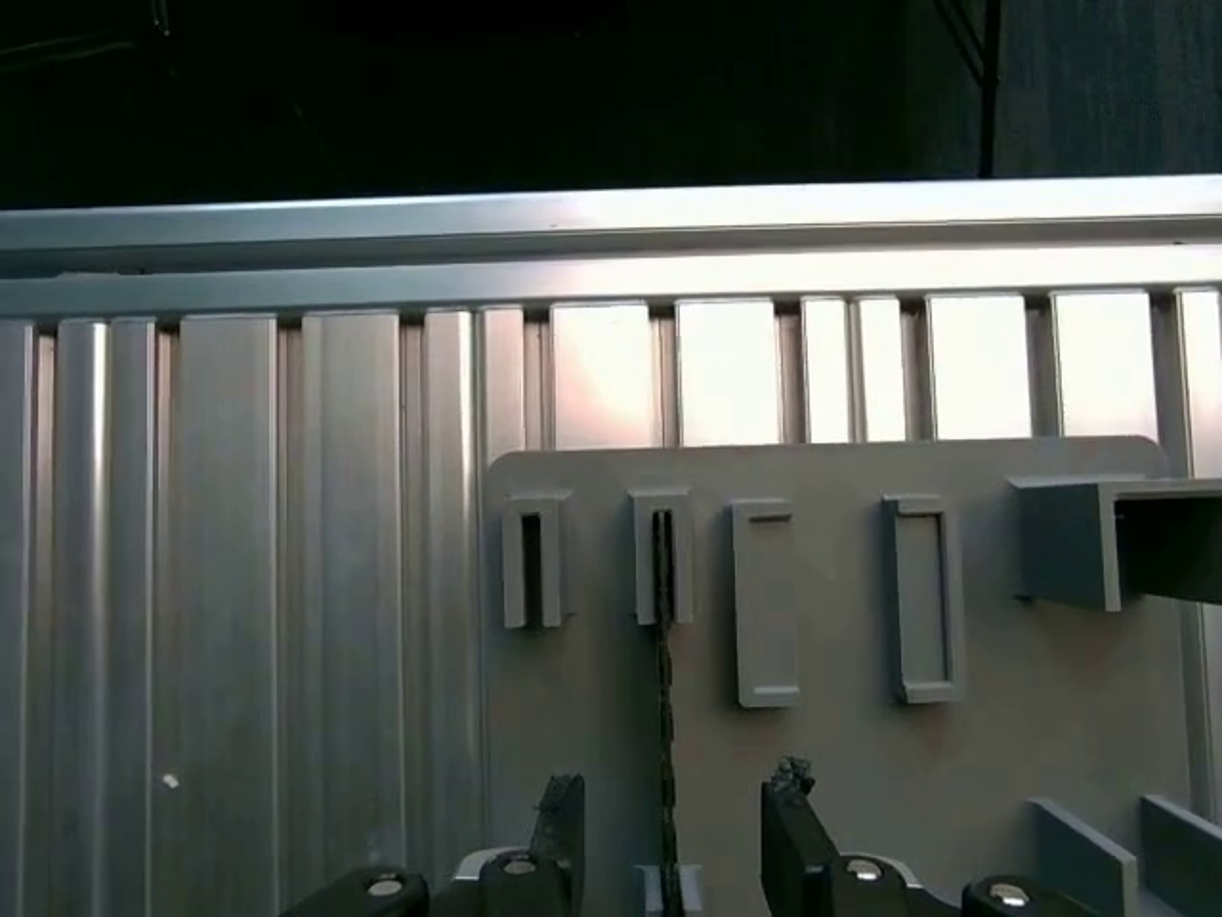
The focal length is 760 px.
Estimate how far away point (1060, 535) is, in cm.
20.8
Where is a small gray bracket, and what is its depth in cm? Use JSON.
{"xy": [923, 558], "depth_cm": 21.9}
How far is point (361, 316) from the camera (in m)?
0.24
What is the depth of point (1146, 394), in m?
0.24
